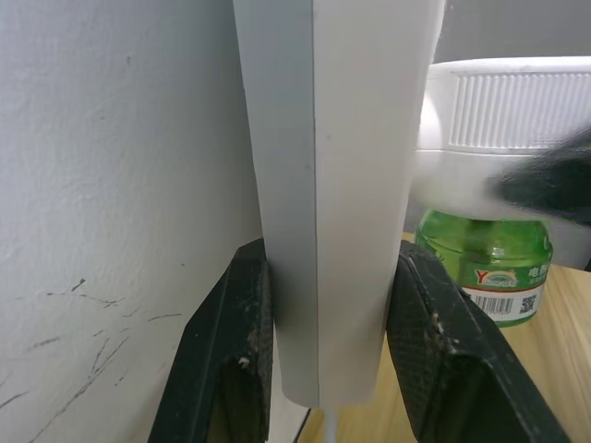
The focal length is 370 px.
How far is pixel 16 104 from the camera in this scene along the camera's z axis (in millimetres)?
61

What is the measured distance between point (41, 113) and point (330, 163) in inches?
2.06

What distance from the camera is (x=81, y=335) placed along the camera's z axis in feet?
0.264

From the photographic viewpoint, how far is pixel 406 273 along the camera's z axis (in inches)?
2.87

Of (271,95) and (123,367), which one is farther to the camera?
(123,367)

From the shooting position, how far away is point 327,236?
70 millimetres

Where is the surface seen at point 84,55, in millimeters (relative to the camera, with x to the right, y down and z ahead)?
(-40, -32, 70)

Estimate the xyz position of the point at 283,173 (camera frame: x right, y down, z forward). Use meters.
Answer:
(-0.001, -0.009, 0.066)

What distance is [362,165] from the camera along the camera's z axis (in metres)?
0.064

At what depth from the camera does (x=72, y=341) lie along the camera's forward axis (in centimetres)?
7.9

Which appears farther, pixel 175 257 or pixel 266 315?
pixel 175 257

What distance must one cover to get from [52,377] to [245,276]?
4.6 centimetres

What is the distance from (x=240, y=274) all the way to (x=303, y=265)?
0.013m

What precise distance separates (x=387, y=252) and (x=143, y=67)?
6.7cm

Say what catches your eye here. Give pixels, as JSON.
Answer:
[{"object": "green liquid bottle", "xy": [489, 254]}]

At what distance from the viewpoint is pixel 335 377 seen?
3.65 inches

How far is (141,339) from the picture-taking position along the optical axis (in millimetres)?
96
